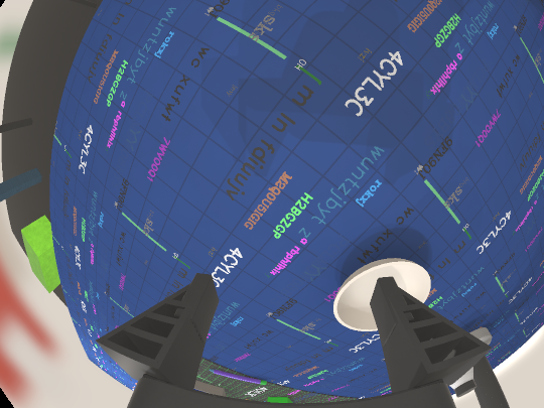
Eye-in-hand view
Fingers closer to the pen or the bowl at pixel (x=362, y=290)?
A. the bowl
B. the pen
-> A
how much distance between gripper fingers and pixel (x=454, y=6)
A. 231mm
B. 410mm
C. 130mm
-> A
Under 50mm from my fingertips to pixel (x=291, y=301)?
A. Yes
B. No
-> B
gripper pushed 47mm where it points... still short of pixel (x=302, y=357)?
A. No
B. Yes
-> B
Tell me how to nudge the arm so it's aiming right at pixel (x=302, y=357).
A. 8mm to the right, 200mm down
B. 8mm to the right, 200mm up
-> A
